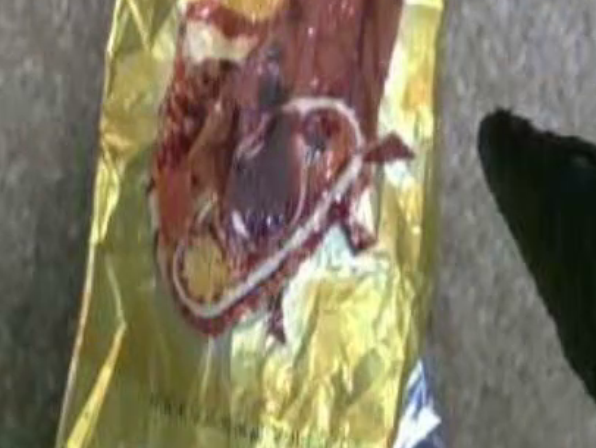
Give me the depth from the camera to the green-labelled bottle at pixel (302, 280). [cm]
not in view
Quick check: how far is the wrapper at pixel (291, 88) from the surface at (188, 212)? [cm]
3.0
